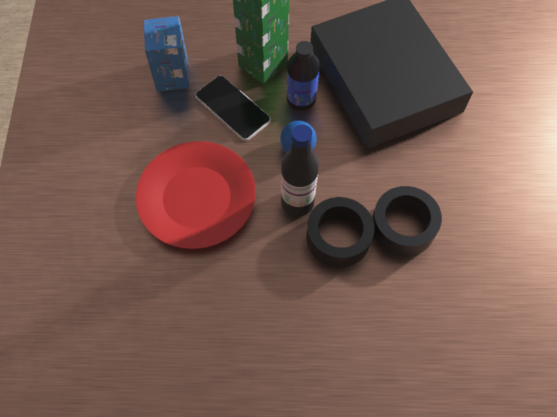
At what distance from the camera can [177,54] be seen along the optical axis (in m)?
1.15

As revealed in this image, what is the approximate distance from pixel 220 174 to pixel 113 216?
0.21m

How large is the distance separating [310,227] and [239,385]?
0.930ft

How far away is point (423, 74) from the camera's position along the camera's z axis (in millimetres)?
1179

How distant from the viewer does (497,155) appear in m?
1.18

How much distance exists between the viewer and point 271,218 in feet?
3.70

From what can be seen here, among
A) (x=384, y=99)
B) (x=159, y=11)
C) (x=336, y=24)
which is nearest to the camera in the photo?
(x=384, y=99)

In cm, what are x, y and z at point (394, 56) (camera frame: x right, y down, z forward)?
(21.8, -28.5, 119.7)

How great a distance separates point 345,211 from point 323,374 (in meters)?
0.28

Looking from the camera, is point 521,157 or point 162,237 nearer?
point 162,237

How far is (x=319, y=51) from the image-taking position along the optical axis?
48.83 inches

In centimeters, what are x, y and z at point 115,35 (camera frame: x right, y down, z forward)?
(-34.2, -36.4, 130.6)

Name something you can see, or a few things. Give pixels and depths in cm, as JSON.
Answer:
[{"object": "bottle", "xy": [299, 174], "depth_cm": 99.4}, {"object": "box", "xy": [166, 53], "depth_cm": 114.6}]

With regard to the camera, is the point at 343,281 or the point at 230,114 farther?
the point at 230,114

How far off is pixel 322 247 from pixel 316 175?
122 millimetres

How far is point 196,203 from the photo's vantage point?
1.13 meters

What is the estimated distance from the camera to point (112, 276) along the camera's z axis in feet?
3.54

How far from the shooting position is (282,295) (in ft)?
3.49
